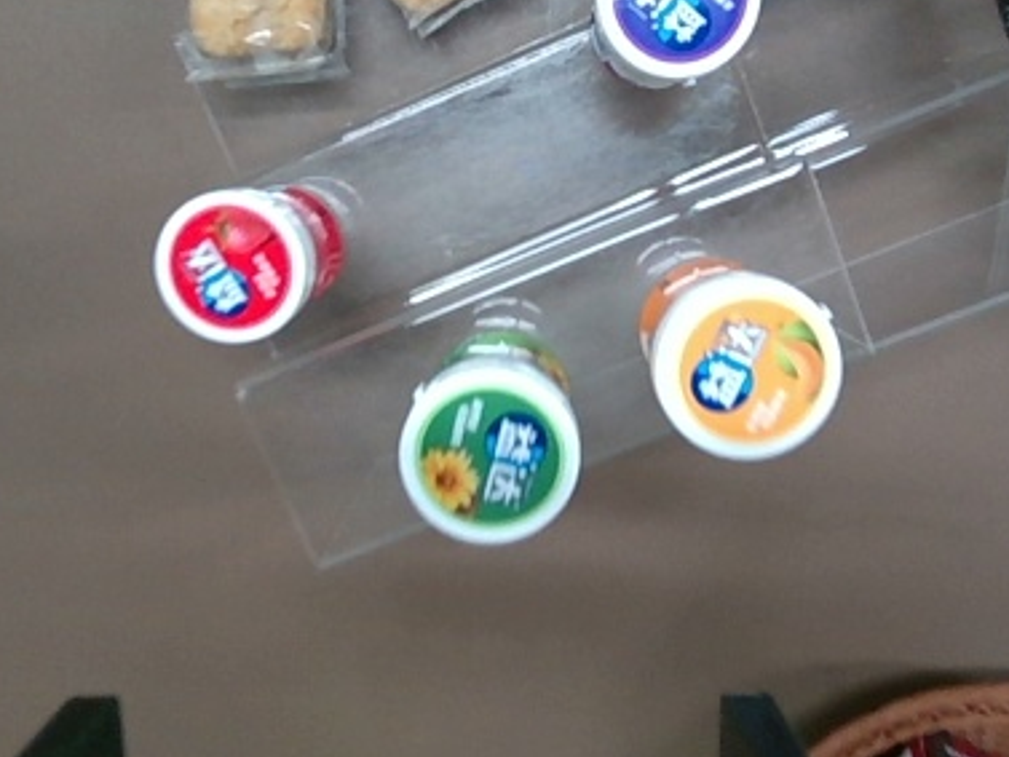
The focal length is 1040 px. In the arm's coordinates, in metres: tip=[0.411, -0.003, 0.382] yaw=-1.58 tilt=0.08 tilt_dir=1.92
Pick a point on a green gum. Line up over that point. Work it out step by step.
Green gum: at (491, 450)
Going straight down, the gripper lands at: (504, 448)
Gap right in the picture ~ -0.004 m
Gap up in the picture ~ 0.000 m
Picture right, in the arm's axes = (cos(yaw), sin(yaw)) = (cos(-1.58), sin(-1.58)) = (-0.009, -1.000)
Picture up, in the arm's axes = (-sin(yaw), cos(yaw)) = (1.000, -0.009)
Move = gap right * picture right + gap up * picture up = -0.004 * (-0.009, -1.000) + 0.000 * (1.000, -0.009) = (0.000, 0.004) m
New position = tip + move = (0.411, -0.003) + (0.000, 0.004) = (0.411, 0.001) m
Distance to move = sqrt(0.000**2 + 0.004**2) = 0.004 m
Lined up before moving (within 0.02 m)? 0.004 < 0.02, so yes
